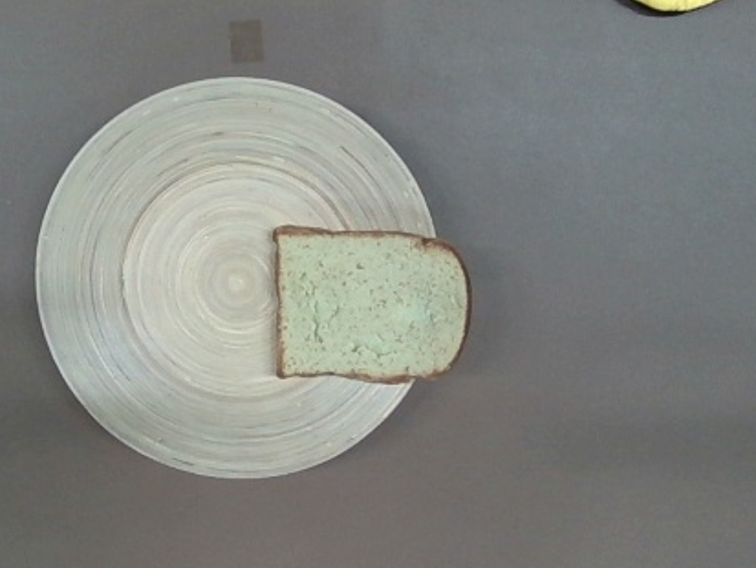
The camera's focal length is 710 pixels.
In three-dimensional space, how far apart are the plate at (154, 259) and the bread at (374, 301)? Reply in plain English.
I'd say 6.8 in.
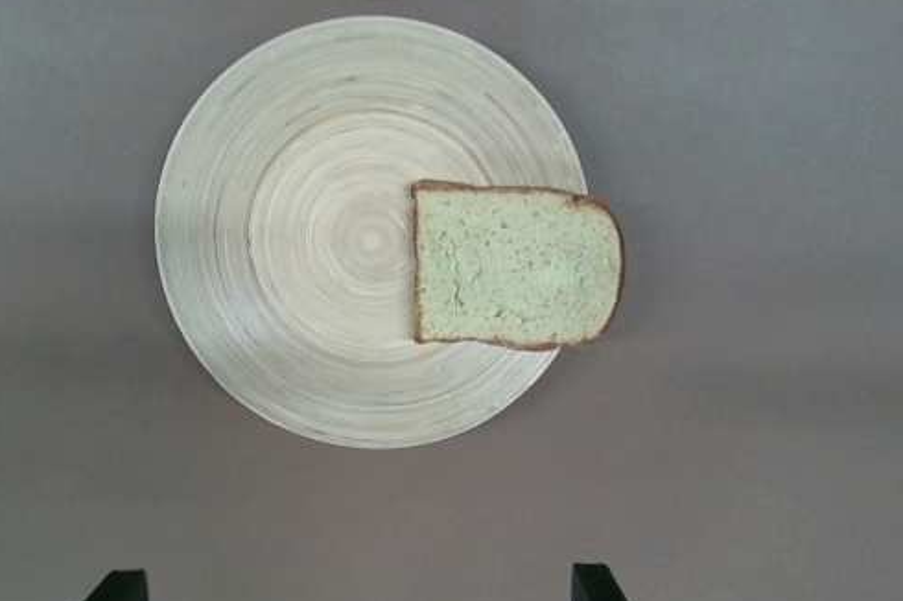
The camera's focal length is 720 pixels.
In three-dimensional space, how far apart are the bread at (520, 264) and the plate at (282, 220)? Reply in plain English.
I'd say 6.9 in.
